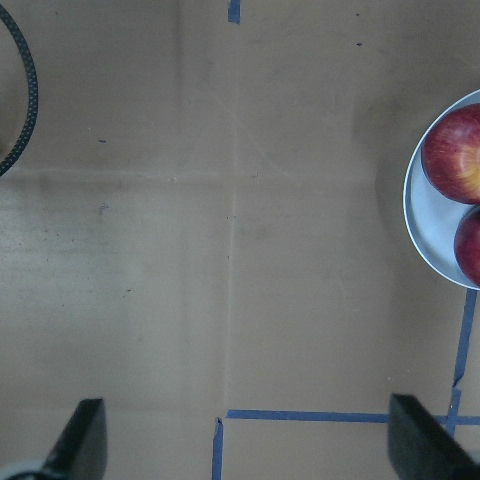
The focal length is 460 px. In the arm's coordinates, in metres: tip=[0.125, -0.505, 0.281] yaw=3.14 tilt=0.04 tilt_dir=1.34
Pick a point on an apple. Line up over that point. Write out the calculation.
Apple: at (475, 149)
Spot straight below the gripper: (227, 259)
Error right in the image ≈ 0.186 m
Error up in the image ≈ 0.094 m
Image right, in the arm's axes = (cos(yaw), sin(yaw)) = (cos(3.14), sin(3.14)) = (-1.000, 0.002)
Image up, in the arm's axes = (-sin(yaw), cos(yaw)) = (-0.002, -1.000)
Move = error right × image right + error up × image up = 0.186 × (-1.000, 0.002) + 0.094 × (-0.002, -1.000) = (-0.186, -0.094) m
Goal = tip + move = (0.125, -0.505) + (-0.186, -0.094) = (-0.061, -0.599) m
Distance to move = √((-0.186)² + (-0.094)²) = 0.208 m
Lined up already (within 0.02 m)? 0.208 ≥ 0.02, so no
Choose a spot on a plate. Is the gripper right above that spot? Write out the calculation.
Plate: at (433, 217)
Spot straight below the gripper: (227, 259)
Error right in the image ≈ 0.187 m
Error up in the image ≈ 0.037 m
Image right, in the arm's axes = (cos(yaw), sin(yaw)) = (cos(3.14), sin(3.14)) = (-1.000, 0.002)
Image up, in the arm's axes = (-sin(yaw), cos(yaw)) = (-0.002, -1.000)
Move = error right × image right + error up × image up = 0.187 × (-1.000, 0.002) + 0.037 × (-0.002, -1.000) = (-0.187, -0.037) m
Goal = tip + move = (0.125, -0.505) + (-0.187, -0.037) = (-0.062, -0.542) m
Distance to move = √((-0.187)² + (-0.037)²) = 0.191 m
Lined up (within 0.02 m)? 0.191 ≥ 0.02, so no
